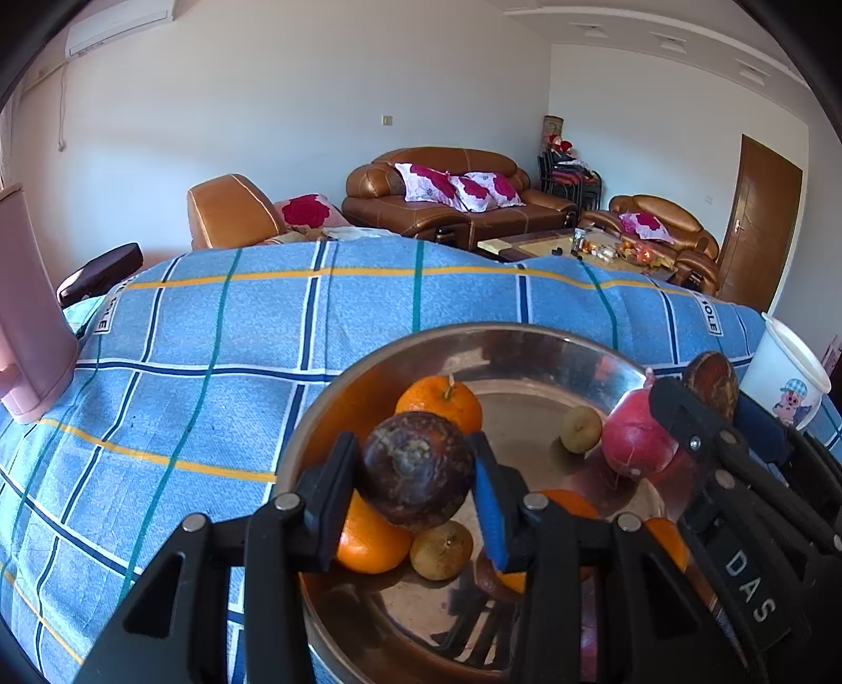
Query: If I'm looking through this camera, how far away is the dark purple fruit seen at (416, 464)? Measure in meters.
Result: roughly 0.099 m
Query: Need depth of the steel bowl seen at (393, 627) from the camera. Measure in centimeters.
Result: roughly 10.0 cm
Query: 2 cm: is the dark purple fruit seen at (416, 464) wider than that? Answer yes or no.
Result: yes
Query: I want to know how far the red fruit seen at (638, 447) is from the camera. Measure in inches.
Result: roughly 5.2 in
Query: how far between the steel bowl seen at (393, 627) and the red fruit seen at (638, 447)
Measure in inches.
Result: roughly 5.7 in
